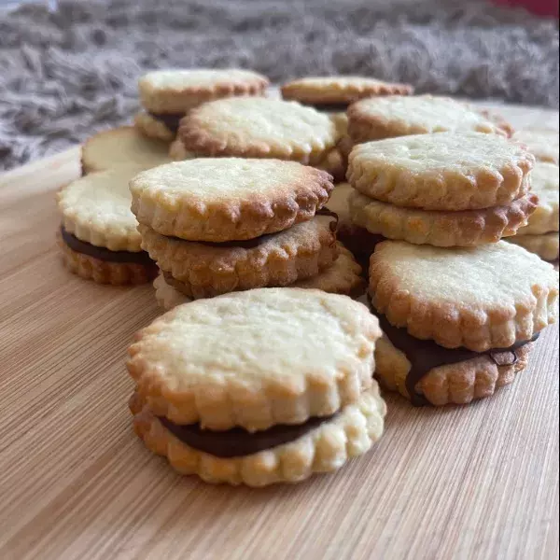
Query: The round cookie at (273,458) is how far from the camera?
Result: 8.0 in.
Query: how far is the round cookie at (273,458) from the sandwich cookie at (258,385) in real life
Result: 0.6 in.
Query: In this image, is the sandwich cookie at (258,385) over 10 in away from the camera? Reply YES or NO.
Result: NO.
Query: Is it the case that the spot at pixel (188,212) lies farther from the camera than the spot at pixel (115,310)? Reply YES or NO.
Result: NO.
